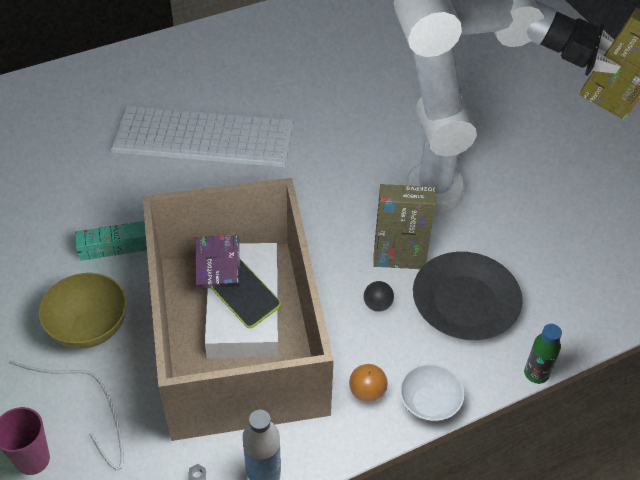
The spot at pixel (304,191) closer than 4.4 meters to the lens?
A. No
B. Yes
B
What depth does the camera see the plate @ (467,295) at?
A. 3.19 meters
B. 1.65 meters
B
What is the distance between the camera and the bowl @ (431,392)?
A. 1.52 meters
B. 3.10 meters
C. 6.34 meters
A
